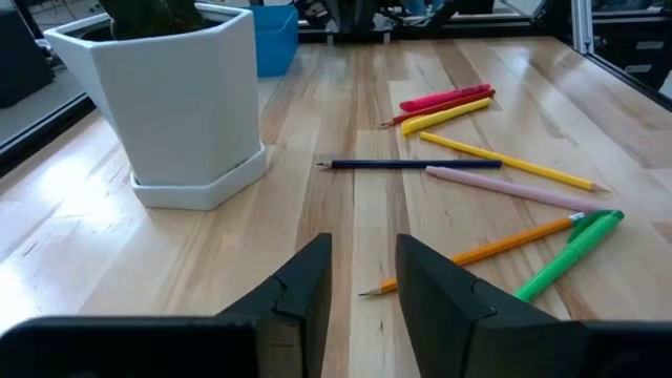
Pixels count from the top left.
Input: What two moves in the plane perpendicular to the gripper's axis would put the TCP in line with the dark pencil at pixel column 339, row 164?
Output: 10 millimeters left, then 33 millimeters down.
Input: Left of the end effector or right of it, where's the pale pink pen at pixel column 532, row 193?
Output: Right.
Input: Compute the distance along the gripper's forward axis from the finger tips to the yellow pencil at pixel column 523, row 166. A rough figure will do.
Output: 212 millimeters.
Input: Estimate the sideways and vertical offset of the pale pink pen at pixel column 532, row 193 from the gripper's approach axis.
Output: 155 millimeters right, then 44 millimeters down.
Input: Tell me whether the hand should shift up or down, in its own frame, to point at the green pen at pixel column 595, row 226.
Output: Down.
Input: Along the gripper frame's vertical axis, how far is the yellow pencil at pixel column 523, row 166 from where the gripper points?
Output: 31 millimeters down.
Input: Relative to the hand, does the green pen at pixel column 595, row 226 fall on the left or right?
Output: Right.
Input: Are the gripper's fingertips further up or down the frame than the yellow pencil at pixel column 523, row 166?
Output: Down.
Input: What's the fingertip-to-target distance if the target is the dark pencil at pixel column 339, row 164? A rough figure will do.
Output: 230 millimeters.
